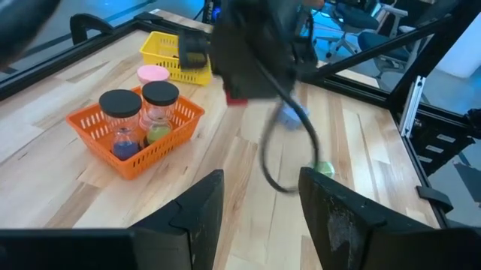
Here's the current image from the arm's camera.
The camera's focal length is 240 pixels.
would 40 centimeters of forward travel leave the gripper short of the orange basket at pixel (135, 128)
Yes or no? No
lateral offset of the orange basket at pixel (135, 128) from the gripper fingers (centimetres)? left by 14.6
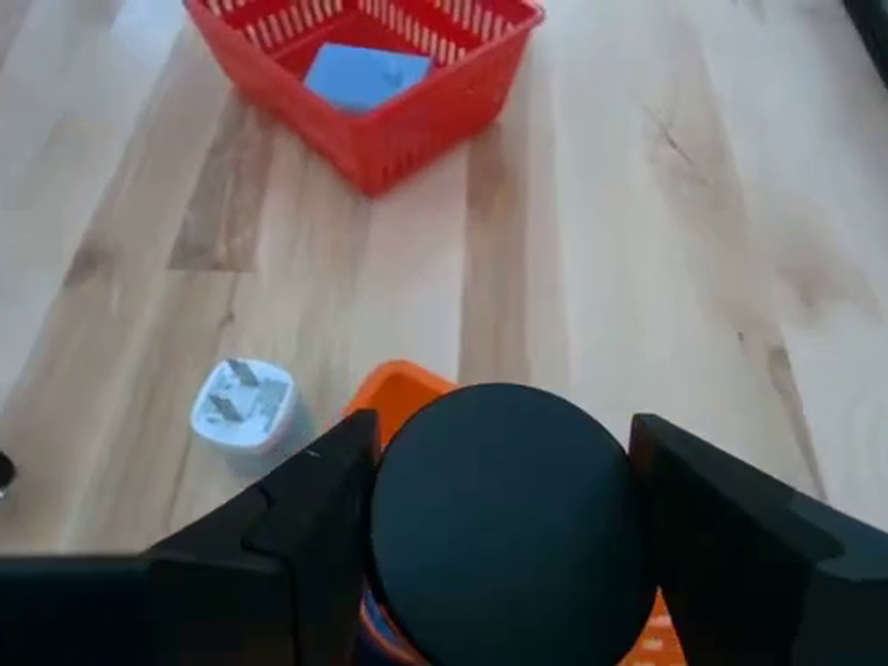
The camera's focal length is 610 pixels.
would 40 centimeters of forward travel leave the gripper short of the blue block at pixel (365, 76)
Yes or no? No
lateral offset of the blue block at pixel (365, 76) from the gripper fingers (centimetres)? left by 5.0
